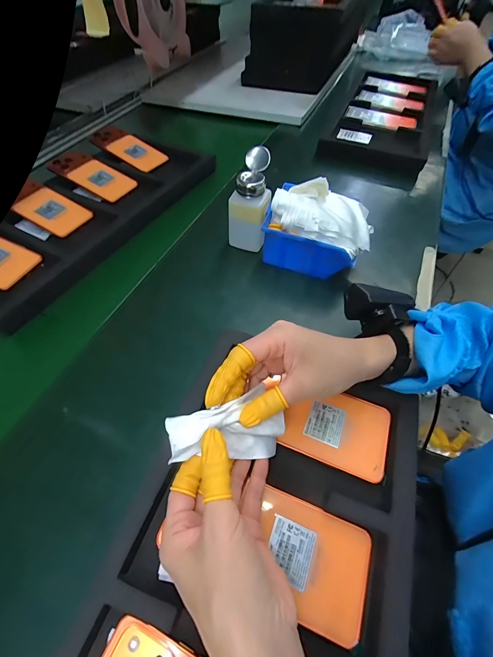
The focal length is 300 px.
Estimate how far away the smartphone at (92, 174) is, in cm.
55.5
